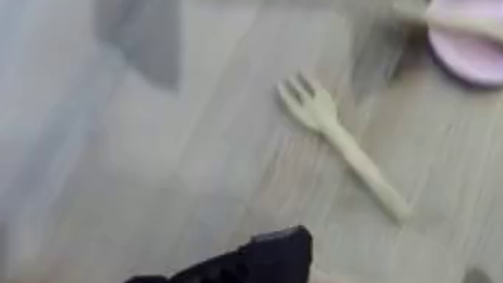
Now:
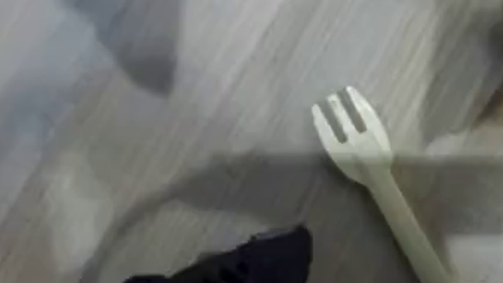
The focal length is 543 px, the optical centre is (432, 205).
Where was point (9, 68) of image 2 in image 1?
[64, 83]
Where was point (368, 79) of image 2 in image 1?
[311, 67]
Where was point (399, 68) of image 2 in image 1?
[331, 56]
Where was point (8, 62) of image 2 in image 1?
[63, 80]
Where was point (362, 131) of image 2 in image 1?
[314, 96]
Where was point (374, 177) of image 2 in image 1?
[326, 126]
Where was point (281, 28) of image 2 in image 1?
[249, 40]
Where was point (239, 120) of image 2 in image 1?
[228, 100]
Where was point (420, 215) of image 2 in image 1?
[362, 149]
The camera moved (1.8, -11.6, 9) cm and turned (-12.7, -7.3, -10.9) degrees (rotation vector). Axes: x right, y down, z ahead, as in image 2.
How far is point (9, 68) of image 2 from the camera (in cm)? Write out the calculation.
In image 1: (64, 83)
Lens distortion: small
Without the rotation = (64, 83) rotated by (12.7, 7.3, 10.9) degrees = (171, -102)
Parallax in y = -102 - 68 = -170 px
Pixels from centre = -102 - 205 = -307 px
Depth = (focal length × move down - pixels from centre × move ahead) / parallax = (543 × (-11.6) - (-307) × 9) / (-170) = (-6298.8 - (-2763)) / (-170) = -3535.8 / (-170) = 20.8 cm
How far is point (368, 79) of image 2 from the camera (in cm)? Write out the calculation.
In image 1: (311, 67)
Lens distortion: small
Without the rotation = (311, 67) rotated by (12.7, 7.3, 10.9) degrees = (416, -83)
Parallax in y = -83 - 79 = -162 px
Pixels from centre = -83 - 205 = -288 px
Depth = (focal length × move down - pixels from centre × move ahead) / parallax = (543 × (-11.6) - (-288) × 9) / (-162) = (-6298.8 - (-2592)) / (-162) = -3706.8 / (-162) = 22.9 cm
